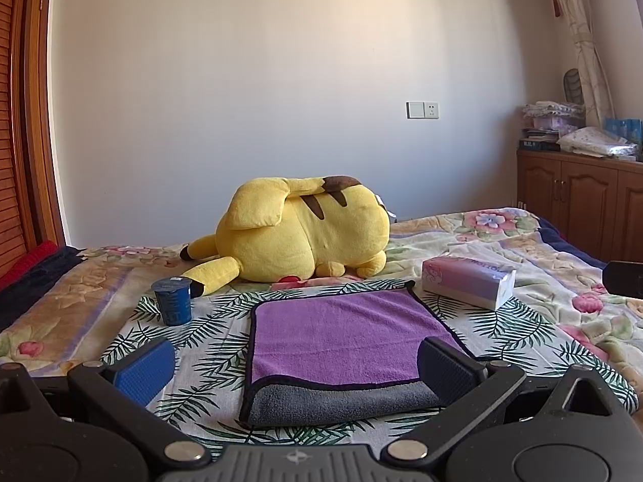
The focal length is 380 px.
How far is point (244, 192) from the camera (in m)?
0.792
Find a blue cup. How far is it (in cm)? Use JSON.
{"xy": [172, 300], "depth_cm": 58.1}
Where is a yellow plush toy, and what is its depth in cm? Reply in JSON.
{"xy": [300, 231], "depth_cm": 81.1}
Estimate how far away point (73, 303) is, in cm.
65.9
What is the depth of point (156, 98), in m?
1.664
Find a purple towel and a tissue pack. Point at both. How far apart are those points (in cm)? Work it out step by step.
Purple towel: at (346, 333), depth ≈ 53.9 cm
Tissue pack: at (468, 280), depth ≈ 59.5 cm
Difference in the image plane ≈ 22.9 cm
Depth difference = 59.5 - 53.9 = 5.6 cm
Total distance = √(difference in the image plane² + depth difference²) = √(22.9² + 5.6²) = 23.6 cm
